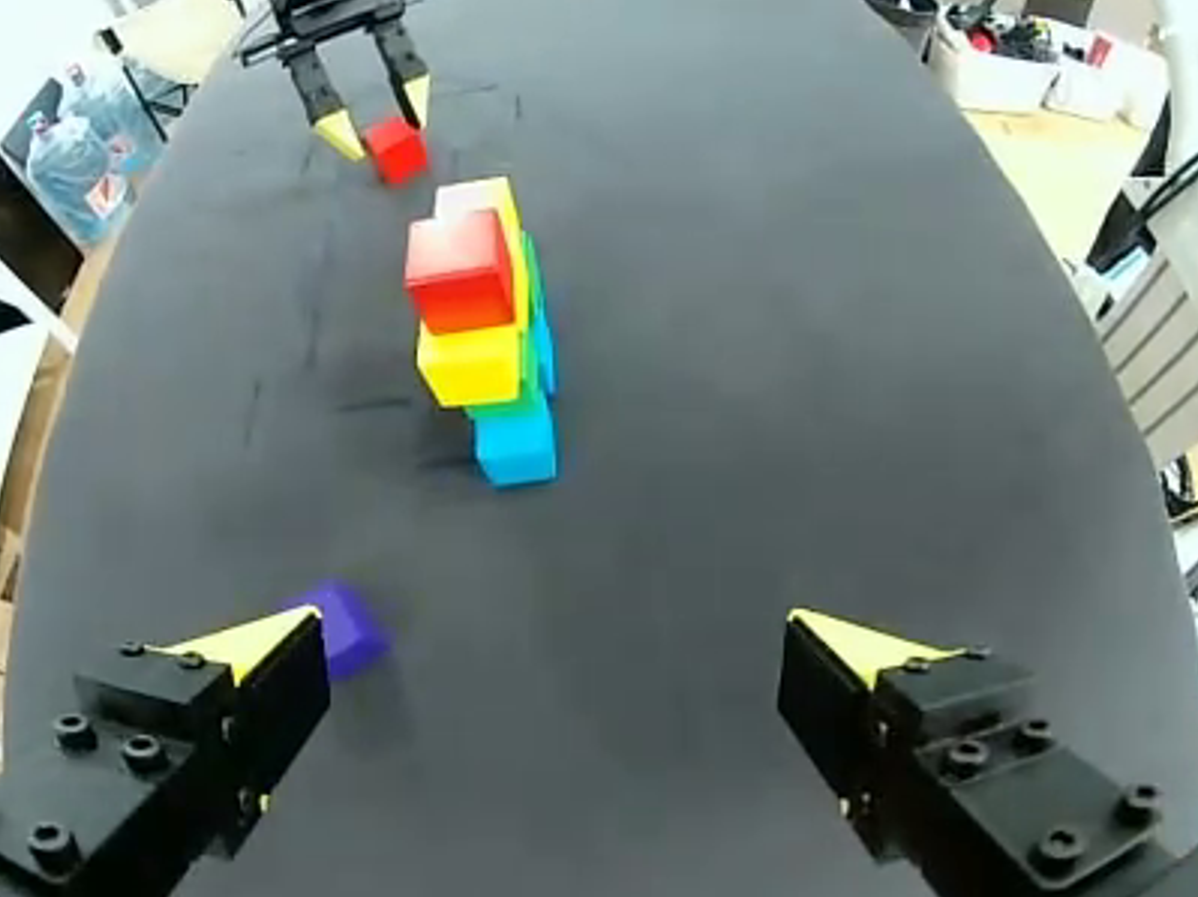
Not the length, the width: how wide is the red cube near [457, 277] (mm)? 34 millimeters
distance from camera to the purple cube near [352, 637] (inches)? 9.0 inches
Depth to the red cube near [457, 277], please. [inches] 7.8 inches
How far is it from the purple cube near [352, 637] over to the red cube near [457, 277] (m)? 0.147 meters
